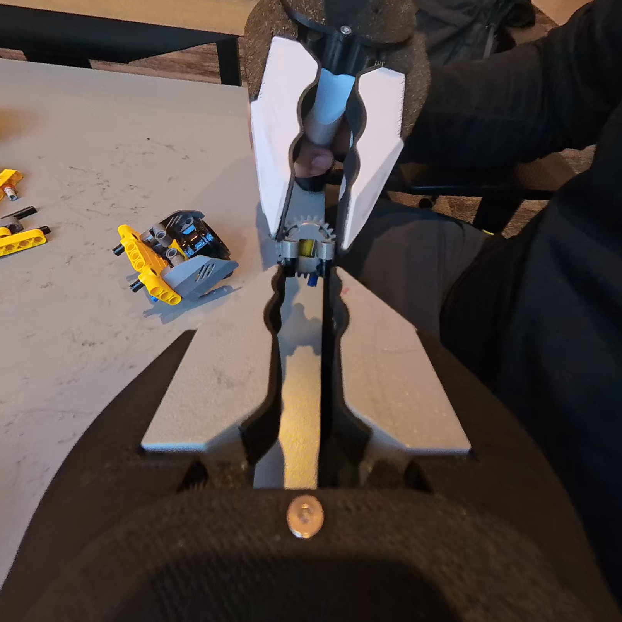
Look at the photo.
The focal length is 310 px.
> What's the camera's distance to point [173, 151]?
11.2 in.
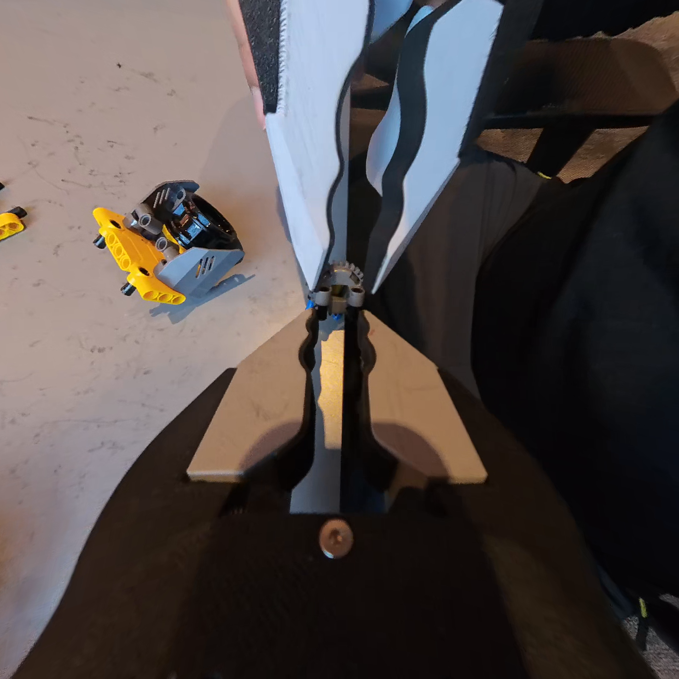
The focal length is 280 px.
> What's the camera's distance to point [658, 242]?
5.7 in.
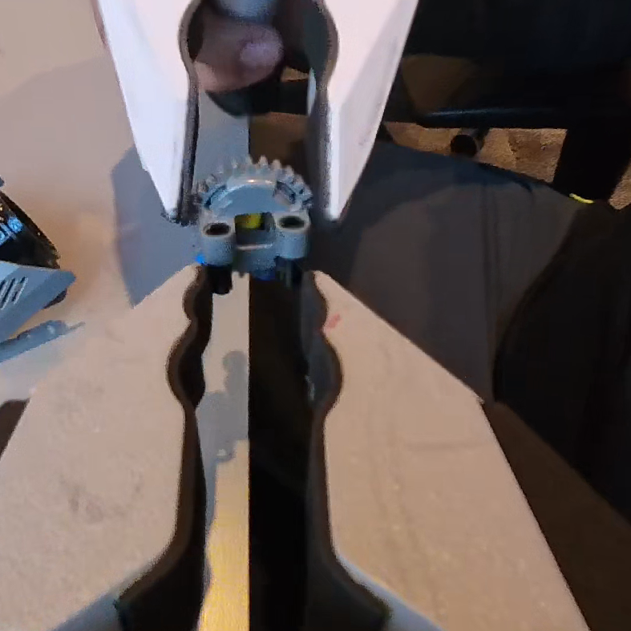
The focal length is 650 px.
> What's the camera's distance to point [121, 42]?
5.5 in.
